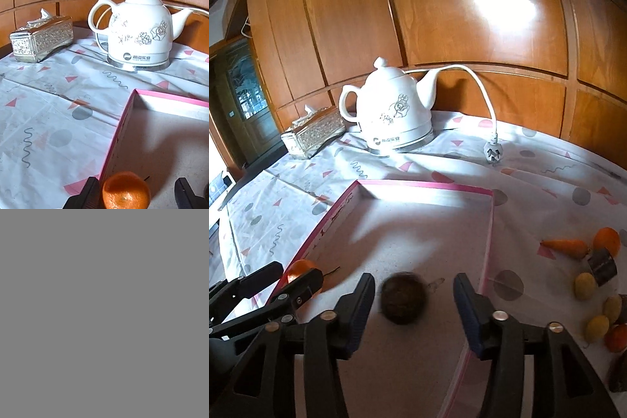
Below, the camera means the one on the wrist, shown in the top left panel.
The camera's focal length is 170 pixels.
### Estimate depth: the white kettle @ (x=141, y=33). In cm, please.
Around 31.9 cm.

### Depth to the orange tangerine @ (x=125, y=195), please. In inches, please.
Around 4.4 in.

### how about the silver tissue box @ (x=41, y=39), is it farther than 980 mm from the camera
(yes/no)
No.

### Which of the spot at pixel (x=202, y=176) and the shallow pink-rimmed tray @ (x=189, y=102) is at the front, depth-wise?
The spot at pixel (x=202, y=176).

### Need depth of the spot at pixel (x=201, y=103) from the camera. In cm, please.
Around 22.3 cm.

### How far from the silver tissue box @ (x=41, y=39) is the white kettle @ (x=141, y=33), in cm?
Around 26.5 cm.

